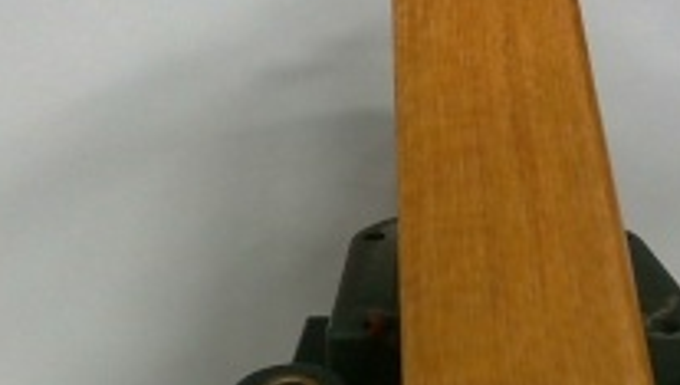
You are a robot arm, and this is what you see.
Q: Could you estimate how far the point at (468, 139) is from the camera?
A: The point at (468, 139) sits about 8.2 cm away.
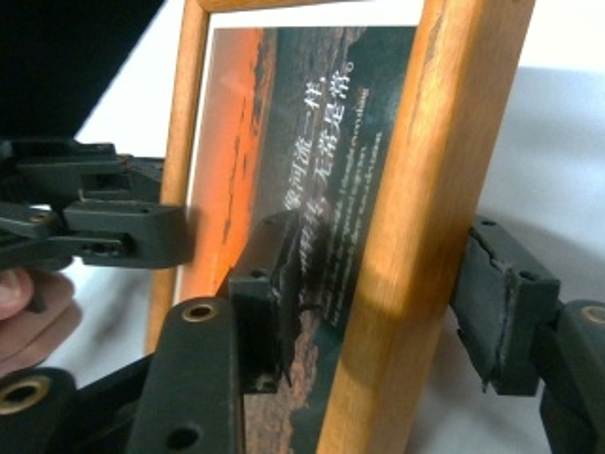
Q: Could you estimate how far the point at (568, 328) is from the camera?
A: The point at (568, 328) sits about 6.1 cm away.
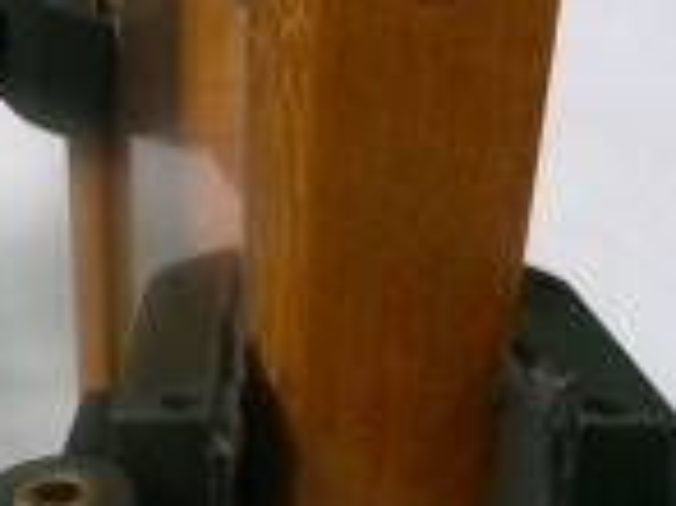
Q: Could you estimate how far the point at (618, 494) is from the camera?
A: The point at (618, 494) sits about 7.5 cm away.
